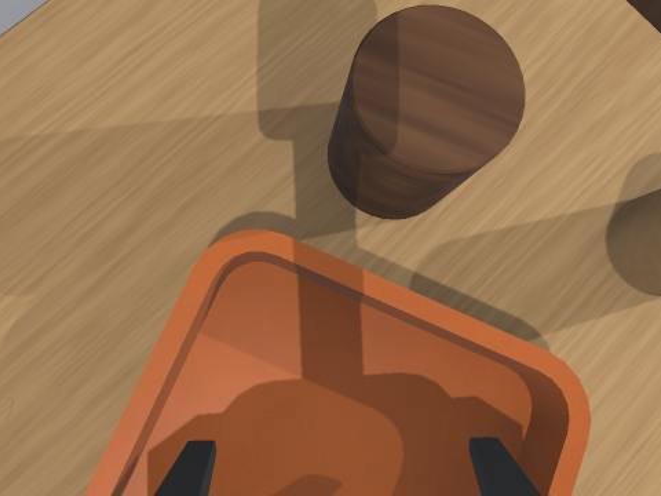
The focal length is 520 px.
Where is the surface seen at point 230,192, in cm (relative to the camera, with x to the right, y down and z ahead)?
(-3.0, -1.6, 15.4)

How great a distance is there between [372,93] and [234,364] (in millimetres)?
80

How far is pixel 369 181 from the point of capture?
0.13m

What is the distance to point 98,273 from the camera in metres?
0.15

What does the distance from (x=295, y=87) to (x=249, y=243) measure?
2.30 inches

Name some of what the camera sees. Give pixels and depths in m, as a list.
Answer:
- cylinder (423,110): 0.113 m

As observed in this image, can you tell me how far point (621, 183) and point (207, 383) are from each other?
5.54 inches

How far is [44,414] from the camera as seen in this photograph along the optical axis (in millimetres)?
138

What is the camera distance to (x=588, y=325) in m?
0.16

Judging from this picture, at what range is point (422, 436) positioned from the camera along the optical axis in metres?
0.15

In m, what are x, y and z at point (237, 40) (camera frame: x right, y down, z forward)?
(-0.029, -0.064, 0.162)

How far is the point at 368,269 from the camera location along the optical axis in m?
0.15

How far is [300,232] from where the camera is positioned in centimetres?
15.4

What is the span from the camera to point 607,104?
0.17m

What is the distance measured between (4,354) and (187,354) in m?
0.05
